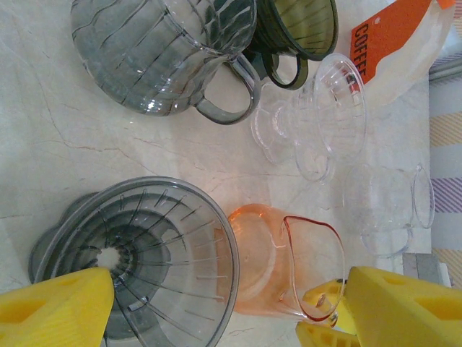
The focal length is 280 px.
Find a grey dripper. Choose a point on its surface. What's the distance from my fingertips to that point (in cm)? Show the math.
Where the fingertips would meet: at (229, 281), depth ≈ 9.3 cm
Grey dripper: at (138, 254), depth ≈ 20.3 cm
Ahead = object depth − fingertip depth = 20.3 − 9.3 = 11.0 cm
Right of the fingertips ≈ -6.4 cm
Down from the fingertips ≈ 2.2 cm
Distance = √(ahead² + right² + down²) = √(11.0² + (-6.4)² + 2.2²) = 12.9 cm
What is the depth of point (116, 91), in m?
0.193
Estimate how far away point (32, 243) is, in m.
0.175
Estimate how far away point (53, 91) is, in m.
0.188
